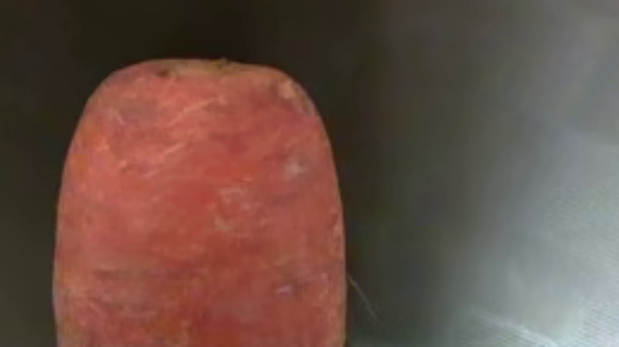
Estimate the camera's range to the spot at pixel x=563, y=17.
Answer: ~0.088 m.
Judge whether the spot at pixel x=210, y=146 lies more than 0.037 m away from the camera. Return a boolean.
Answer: True
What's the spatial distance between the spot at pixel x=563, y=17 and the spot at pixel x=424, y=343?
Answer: ~0.042 m.
